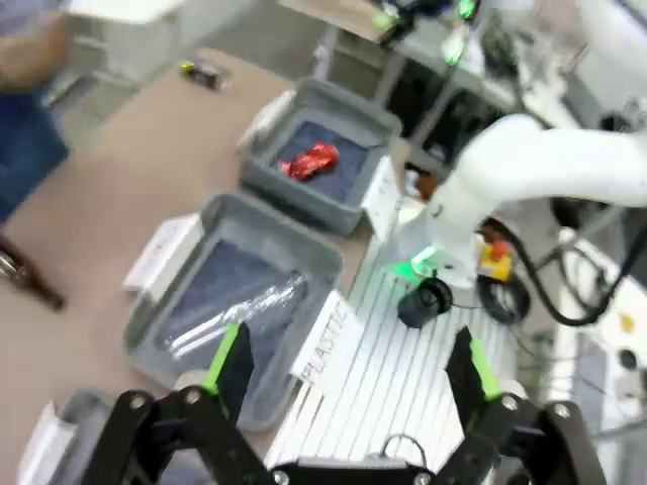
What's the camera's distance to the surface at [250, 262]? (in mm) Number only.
559
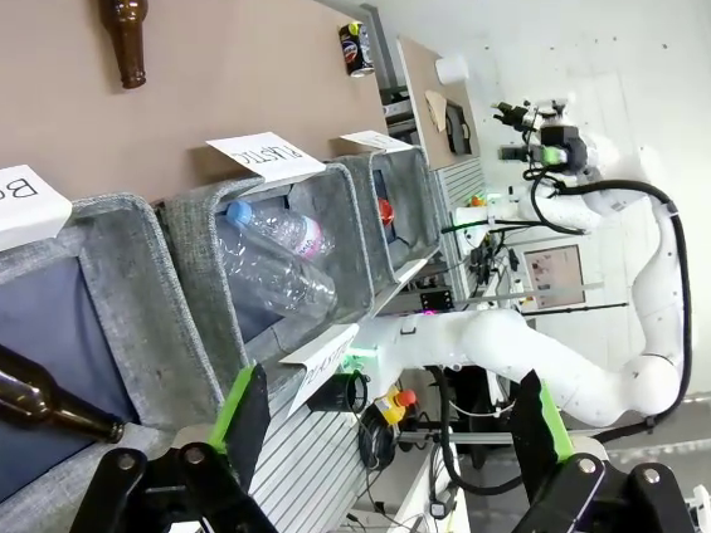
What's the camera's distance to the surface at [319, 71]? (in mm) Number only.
768
